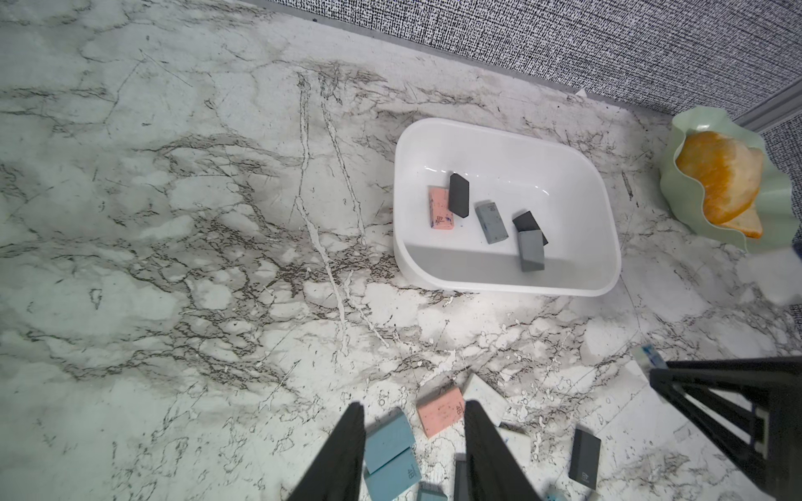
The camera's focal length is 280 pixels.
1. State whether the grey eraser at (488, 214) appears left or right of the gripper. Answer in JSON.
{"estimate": "right"}
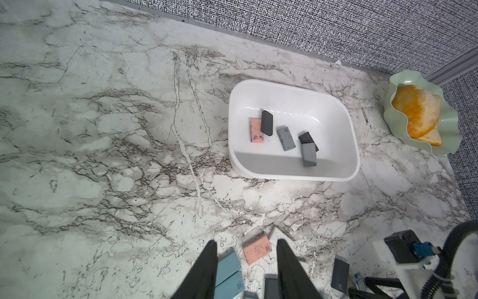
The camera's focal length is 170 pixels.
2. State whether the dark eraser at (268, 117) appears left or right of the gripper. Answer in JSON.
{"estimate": "right"}
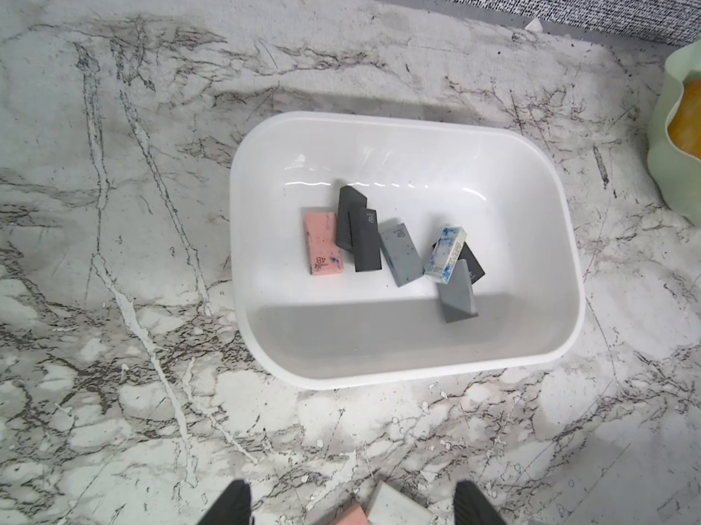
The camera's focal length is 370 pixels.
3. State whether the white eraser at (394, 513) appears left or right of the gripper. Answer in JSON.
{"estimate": "right"}
